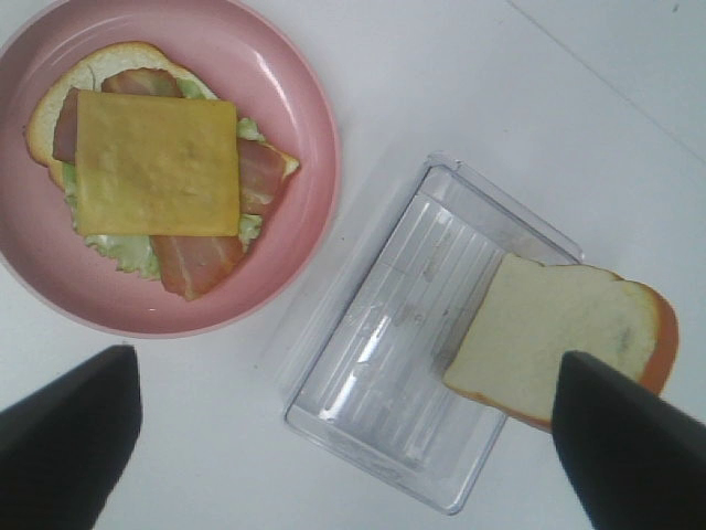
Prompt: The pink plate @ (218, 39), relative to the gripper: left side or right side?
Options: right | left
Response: left

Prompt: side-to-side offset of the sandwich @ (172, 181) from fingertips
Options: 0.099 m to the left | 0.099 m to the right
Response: 0.099 m to the left

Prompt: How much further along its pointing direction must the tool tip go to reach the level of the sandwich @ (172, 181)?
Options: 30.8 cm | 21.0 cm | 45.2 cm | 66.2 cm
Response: 21.0 cm

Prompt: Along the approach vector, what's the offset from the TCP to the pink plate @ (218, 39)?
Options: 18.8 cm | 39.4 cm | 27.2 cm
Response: 27.2 cm

